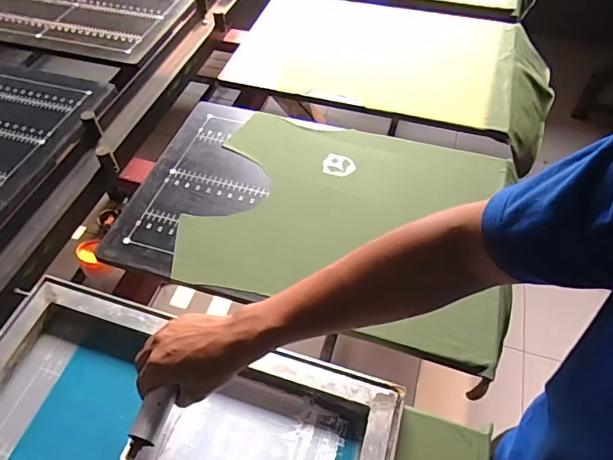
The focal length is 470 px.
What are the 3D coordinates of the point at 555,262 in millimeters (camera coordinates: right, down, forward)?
(176, 23, 338)

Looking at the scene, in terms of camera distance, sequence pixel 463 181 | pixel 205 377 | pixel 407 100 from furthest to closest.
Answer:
pixel 407 100, pixel 463 181, pixel 205 377

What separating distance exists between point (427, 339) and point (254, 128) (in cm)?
51.0

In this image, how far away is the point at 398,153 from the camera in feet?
2.84

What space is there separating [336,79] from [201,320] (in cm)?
127.3

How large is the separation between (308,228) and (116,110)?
46.6cm

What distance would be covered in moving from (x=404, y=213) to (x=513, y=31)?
0.66m

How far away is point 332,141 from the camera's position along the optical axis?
0.89 meters

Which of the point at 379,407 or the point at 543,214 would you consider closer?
the point at 543,214

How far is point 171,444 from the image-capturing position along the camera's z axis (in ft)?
1.80

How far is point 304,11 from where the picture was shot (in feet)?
4.44

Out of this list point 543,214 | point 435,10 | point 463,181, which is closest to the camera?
point 543,214

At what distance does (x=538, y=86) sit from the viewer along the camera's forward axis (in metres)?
1.10

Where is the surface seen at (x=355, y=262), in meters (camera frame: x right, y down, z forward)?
(0.046, 0.030, 0.442)

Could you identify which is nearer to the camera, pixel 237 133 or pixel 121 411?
pixel 121 411

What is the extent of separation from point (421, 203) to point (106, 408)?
56.7 cm

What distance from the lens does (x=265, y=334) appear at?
452mm

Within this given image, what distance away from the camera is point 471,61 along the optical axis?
1.38 meters

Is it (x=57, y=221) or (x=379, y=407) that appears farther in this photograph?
(x=57, y=221)

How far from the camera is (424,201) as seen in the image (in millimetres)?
808

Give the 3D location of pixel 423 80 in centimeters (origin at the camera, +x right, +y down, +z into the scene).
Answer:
(37.3, -47.7, 150.0)

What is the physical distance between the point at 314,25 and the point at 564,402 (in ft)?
4.28

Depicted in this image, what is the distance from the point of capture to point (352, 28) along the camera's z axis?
4.550 ft
